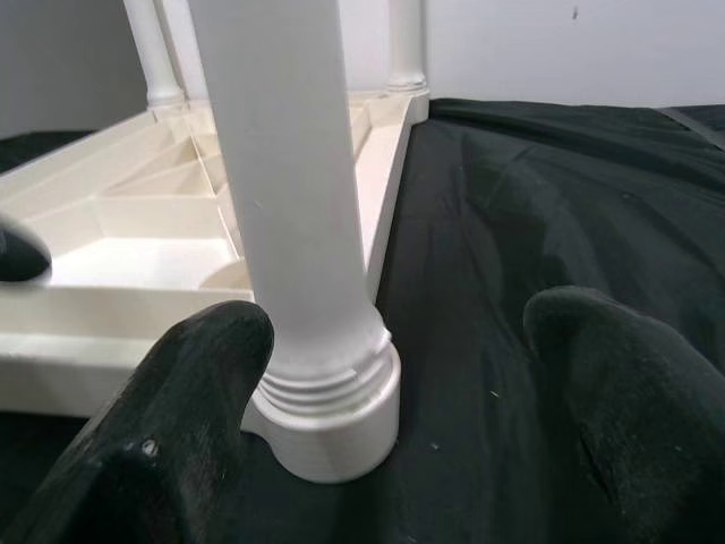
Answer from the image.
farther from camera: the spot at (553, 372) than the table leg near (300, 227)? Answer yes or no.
No
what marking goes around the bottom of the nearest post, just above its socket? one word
Rings
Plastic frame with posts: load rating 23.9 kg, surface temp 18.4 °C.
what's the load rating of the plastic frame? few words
Rated for 23.9 kg
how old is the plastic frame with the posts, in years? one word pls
Unknown
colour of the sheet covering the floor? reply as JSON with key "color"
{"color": "black"}
